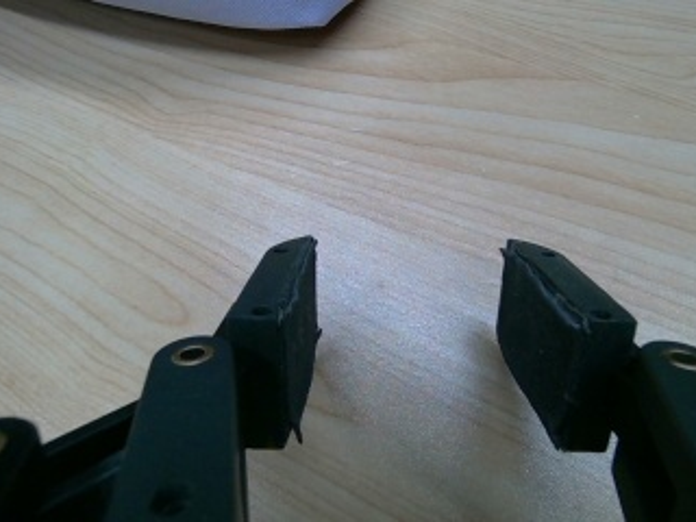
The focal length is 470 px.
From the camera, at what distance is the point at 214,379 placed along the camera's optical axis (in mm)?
64

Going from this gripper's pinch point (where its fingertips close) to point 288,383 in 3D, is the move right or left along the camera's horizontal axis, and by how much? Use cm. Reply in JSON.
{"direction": "left", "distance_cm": 2.4}

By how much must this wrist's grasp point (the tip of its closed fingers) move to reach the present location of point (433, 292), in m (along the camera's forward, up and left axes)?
(0.007, 0.001, -0.008)

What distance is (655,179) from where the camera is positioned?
0.436 ft

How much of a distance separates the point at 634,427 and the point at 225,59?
0.172 m

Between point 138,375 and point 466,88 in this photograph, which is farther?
point 466,88

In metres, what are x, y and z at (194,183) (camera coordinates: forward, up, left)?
(0.145, 0.023, 0.046)

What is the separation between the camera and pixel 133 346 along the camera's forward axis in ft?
0.386

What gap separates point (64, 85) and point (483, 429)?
0.596 ft

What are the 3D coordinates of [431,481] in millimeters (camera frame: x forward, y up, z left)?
(96, -45, -17)

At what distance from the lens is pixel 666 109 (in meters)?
0.147

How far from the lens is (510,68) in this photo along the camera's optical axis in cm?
16.3

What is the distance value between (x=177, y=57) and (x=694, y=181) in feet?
0.589

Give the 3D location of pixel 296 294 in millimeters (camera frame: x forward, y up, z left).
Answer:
(82, -6, 9)

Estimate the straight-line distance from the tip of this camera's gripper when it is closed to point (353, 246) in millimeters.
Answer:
24

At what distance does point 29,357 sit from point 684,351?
137 mm

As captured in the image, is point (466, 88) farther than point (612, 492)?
Yes

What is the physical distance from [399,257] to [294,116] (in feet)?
0.214

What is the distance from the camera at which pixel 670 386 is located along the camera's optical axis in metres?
0.060

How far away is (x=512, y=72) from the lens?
0.162 m

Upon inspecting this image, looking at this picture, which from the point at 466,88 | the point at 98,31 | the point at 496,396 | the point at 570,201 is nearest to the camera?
the point at 496,396

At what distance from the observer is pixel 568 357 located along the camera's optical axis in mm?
70

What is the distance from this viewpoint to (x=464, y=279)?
0.120 m

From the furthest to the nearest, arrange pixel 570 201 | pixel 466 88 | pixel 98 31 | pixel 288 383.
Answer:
1. pixel 98 31
2. pixel 466 88
3. pixel 570 201
4. pixel 288 383

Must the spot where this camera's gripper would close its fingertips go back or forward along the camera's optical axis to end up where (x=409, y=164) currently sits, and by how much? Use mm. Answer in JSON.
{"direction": "forward", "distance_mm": 31}

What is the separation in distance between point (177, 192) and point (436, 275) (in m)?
0.081

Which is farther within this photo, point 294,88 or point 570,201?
point 294,88
